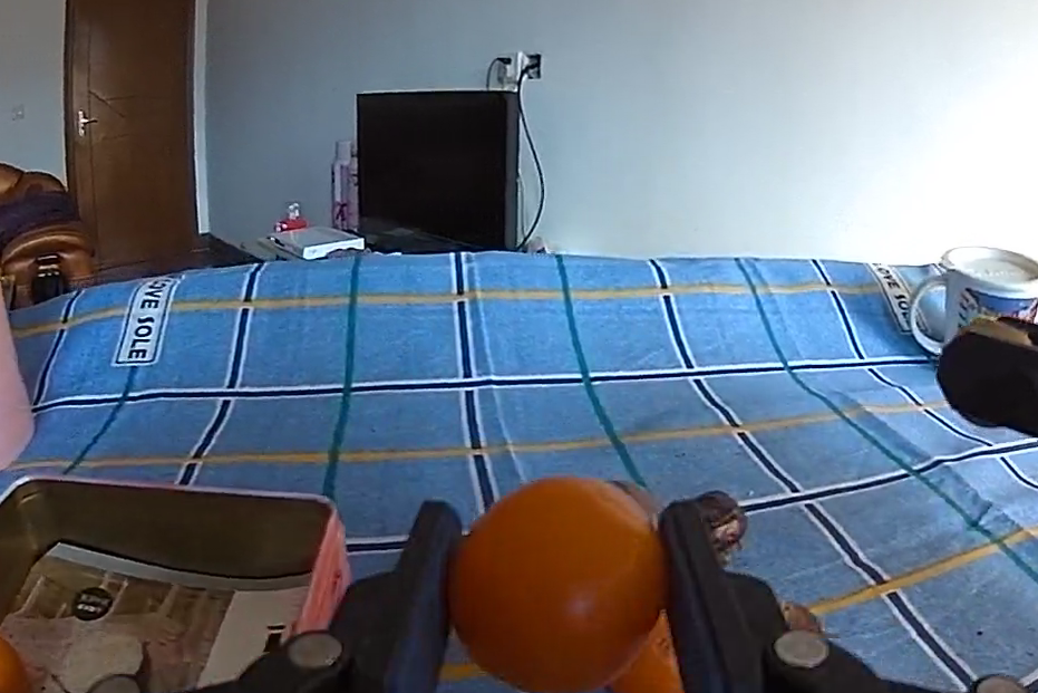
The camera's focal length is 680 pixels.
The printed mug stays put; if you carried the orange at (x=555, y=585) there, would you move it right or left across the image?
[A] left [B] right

[B]

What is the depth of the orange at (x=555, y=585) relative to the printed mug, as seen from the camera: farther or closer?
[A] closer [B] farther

[A]

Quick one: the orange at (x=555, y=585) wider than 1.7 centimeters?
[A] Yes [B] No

[A]

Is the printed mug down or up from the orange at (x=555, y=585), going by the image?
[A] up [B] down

[A]

